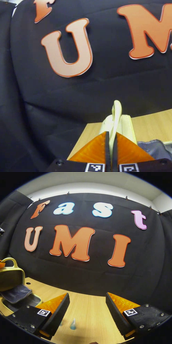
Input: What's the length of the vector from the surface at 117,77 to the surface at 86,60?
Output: 161 mm
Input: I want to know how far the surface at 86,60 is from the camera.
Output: 472 mm
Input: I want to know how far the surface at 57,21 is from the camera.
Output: 450 mm
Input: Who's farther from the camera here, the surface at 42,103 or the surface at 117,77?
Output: the surface at 42,103
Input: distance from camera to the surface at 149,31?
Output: 354 mm
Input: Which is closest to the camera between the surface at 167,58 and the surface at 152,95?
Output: the surface at 167,58
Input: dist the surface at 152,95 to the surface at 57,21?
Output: 612 mm
